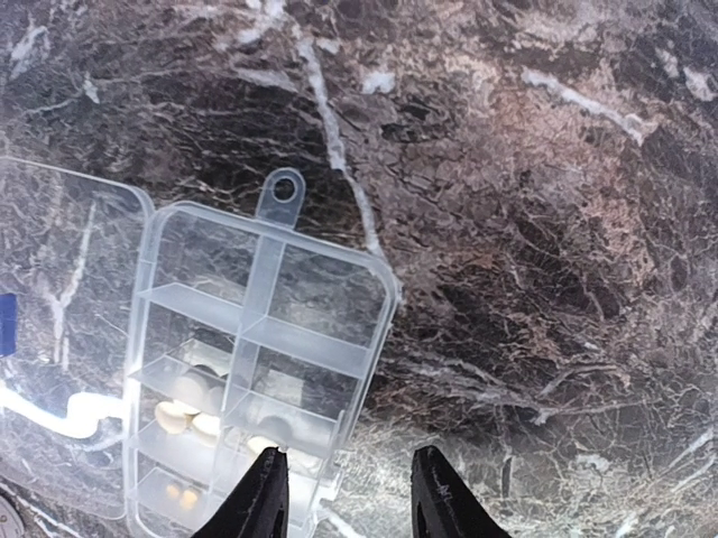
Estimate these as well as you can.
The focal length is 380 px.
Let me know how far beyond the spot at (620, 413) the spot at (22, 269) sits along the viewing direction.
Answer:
Close to 0.023 m.
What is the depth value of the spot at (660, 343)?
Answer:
Roughly 0.092 m.
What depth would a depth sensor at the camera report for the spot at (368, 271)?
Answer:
Its depth is about 0.101 m.
